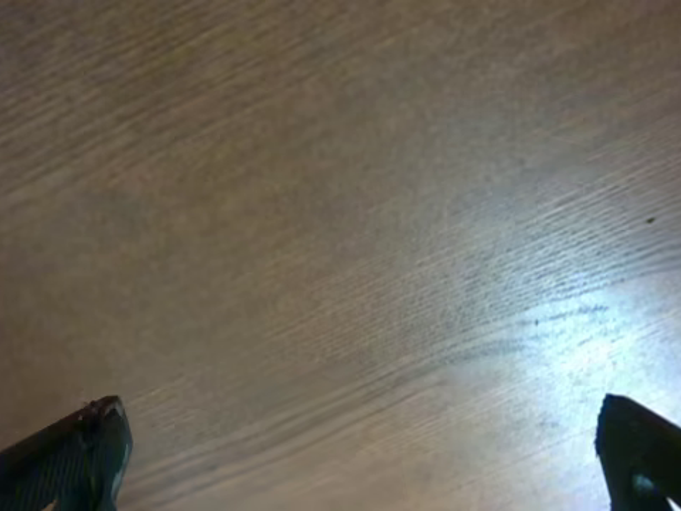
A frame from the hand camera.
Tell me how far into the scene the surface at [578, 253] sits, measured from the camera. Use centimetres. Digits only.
23.1
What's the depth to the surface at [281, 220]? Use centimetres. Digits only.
21.3
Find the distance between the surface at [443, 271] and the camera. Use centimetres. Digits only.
22.8
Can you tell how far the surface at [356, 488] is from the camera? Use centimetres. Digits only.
26.7
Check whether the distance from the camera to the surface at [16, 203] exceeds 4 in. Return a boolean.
True
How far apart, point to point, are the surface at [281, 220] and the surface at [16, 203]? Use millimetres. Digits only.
114
